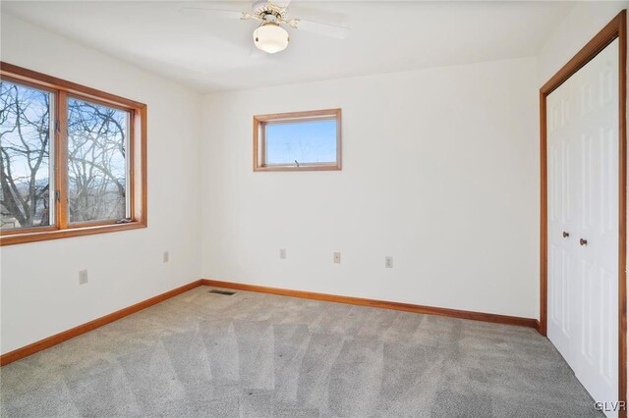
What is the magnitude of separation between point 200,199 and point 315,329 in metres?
2.30

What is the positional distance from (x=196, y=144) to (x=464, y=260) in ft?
10.9

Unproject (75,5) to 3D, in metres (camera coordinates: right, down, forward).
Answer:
(-1.56, -1.33, 2.19)

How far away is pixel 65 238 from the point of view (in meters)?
2.70

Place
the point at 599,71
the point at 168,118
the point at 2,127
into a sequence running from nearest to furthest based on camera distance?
the point at 599,71
the point at 2,127
the point at 168,118

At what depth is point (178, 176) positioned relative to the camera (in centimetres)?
390

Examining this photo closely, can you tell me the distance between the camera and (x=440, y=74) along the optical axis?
3.21 m

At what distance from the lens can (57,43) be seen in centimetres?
261

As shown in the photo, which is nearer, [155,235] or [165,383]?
[165,383]

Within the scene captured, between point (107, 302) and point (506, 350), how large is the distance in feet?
11.0

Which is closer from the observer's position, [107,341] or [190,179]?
[107,341]

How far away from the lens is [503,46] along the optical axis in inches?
108

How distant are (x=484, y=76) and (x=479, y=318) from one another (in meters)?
2.24

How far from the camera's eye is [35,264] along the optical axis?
2494 millimetres

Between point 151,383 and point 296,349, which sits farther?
point 296,349

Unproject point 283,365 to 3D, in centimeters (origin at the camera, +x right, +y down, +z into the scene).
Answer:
(-21, 107, 229)

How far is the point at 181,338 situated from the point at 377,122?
2692mm

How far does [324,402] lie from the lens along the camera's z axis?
1.89m

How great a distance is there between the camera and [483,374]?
2174mm

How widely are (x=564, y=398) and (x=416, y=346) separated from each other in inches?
36.2

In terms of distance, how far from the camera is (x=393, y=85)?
3.37 m

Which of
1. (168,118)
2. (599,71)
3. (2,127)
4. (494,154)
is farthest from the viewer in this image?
(168,118)

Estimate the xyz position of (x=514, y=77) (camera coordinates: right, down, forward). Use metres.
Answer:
(1.78, -1.17, 2.99)
